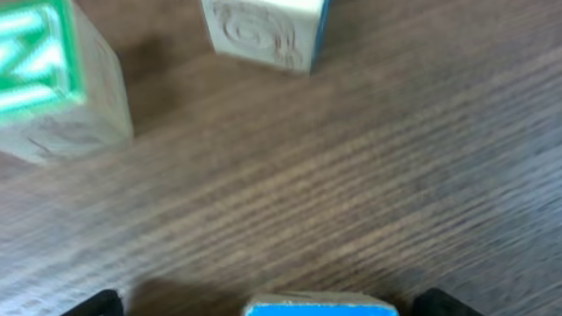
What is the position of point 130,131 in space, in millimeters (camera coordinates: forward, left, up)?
(111, 44, 8)

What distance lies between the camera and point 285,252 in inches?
4.08

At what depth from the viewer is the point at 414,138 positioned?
113 mm

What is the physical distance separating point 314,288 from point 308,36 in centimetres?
6.6

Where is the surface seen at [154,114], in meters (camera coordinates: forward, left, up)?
(0.115, 0.038, 0.013)

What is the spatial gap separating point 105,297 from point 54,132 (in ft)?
0.14

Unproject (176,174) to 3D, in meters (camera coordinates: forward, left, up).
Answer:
(0.110, 0.030, -0.005)

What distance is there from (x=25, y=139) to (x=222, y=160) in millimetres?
50

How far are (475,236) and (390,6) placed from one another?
0.08 m

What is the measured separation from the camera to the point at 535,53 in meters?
0.12

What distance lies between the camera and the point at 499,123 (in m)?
0.11

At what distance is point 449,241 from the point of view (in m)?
0.10

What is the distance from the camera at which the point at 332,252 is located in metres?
0.10

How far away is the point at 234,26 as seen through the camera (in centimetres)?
10.1

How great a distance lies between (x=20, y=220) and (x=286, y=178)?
0.254ft

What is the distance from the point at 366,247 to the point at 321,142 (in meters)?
0.03

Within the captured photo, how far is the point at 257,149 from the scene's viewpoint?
4.40 inches

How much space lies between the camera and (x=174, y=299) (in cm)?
10.0
